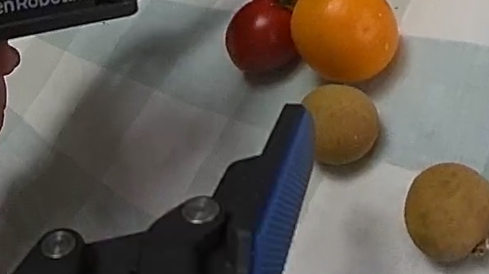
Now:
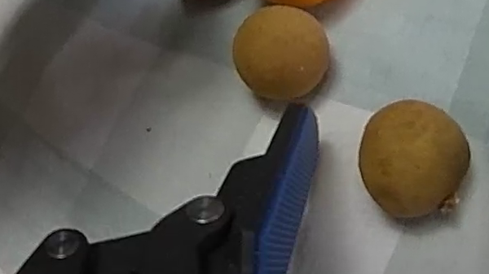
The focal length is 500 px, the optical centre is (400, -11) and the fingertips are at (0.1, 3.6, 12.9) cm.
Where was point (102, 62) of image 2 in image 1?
[177, 131]
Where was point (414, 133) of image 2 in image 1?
[450, 189]
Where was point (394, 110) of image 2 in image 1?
[435, 172]
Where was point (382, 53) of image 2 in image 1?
[425, 120]
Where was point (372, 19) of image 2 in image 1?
[416, 89]
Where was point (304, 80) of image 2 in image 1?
[357, 146]
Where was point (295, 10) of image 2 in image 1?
[347, 88]
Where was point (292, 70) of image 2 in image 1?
[348, 139]
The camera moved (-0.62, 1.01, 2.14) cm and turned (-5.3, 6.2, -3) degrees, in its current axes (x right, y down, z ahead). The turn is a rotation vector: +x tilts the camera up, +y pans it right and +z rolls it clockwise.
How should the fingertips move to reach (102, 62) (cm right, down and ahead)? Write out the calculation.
In image 1: (177, 131)
Lens distortion: too large to triangulate
Depth: about 16.5 cm
Right of the camera: about -11.4 cm
Down from the camera: about 2.8 cm
From the fingertips = (right, down, depth) - fingertips = (-11.4, 2.8, 16.5) - (0.1, 3.6, 12.9) = (-11.5, -0.8, 3.6) cm
Between the fingers? no
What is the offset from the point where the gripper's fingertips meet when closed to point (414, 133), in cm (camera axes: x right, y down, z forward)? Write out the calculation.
In image 1: (450, 189)
Lens distortion: significant, but it mostly cancels in the depth
Corrected for the turn = (450, 189) rotated by (5.3, -6.2, 3) degrees = (386, 137)
Parallax in x = 386 - 414 = -28 px
Pixels from centre = 386 - 400 = -14 px
Depth = (focal length * move right - pixels from centre * move ahead) / parallax = (500 * (-0.62) - (-14) * 2.14) / (-28) = (-310 - (-29.96)) / (-28) = -280.04 / (-28) = 10.0 cm
Right of the camera = (x - centre x) * depth / focal length = (414 - 400) * 10.0 / 500 = 0.3 cm
Down from the camera = (y - centre y) * depth / focal length = (133 - (-11)) * 10.0 / 500 = 2.9 cm
From the fingertips = (right, down, depth) - fingertips = (0.3, 2.9, 10.0) - (0.1, 3.6, 12.9) = (0.2, -0.7, -2.9) cm
Between the fingers? maybe
